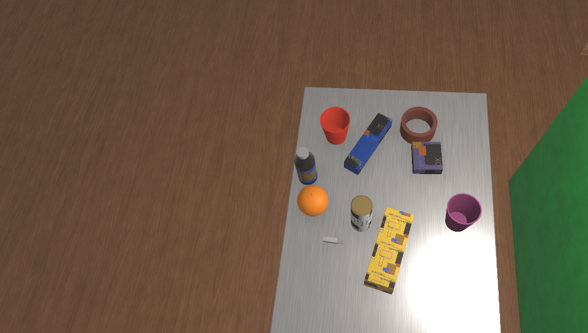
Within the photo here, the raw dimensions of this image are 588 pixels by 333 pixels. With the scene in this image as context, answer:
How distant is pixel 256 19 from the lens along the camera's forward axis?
241.6cm

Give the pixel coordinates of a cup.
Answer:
(335, 123)

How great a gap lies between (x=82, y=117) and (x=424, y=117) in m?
1.726

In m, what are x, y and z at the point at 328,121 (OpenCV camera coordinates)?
(0.099, -0.129, 1.314)

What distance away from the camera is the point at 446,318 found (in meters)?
1.087

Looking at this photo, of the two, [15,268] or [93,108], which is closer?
[15,268]

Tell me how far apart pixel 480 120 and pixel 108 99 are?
1.787 m

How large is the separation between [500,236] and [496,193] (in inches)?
7.23

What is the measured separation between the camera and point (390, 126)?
132.4cm

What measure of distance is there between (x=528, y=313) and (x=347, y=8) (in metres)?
1.644

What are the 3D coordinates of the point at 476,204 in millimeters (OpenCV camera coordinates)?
(446, 93, 1116)

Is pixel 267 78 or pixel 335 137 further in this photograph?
pixel 267 78

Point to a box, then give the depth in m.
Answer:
(388,250), 1.107 m

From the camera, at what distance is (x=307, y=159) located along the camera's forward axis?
117.3cm

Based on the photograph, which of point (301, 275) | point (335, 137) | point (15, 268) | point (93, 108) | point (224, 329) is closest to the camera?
point (301, 275)

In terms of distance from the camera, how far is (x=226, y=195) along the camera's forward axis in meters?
1.987

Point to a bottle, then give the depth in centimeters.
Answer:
(305, 166), 118.4 centimeters

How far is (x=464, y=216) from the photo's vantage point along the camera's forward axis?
1.185 meters

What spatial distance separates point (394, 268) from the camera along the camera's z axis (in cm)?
108.7

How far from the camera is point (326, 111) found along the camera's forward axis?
1277 millimetres
